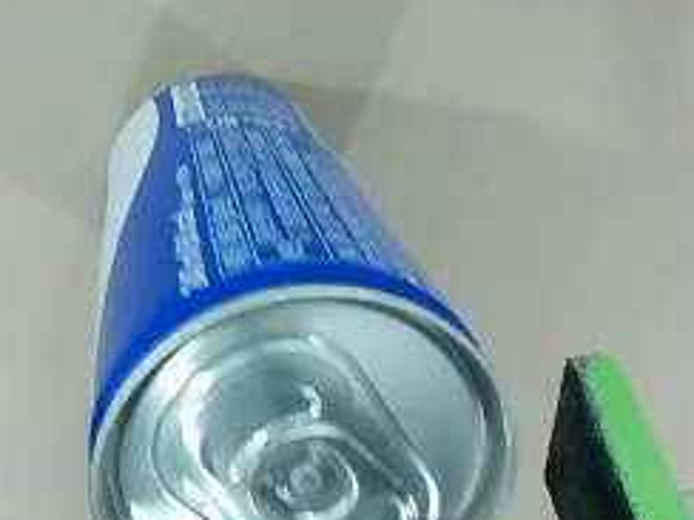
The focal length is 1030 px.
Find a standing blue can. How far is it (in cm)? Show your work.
Position in the image: (285, 373)
Opposite edges: (92, 495), (405, 254)
Apparent size = sqrt((405 - 92)**2 + (495 - 254)**2) = 395 px
Actual size ~ 4.8 cm
Depth = focal length * actual size / apparent size = 1030 * 4.8 / 395 = 12.5 cm
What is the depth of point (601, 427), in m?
0.114
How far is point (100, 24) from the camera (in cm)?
22.9
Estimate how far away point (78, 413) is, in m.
0.250
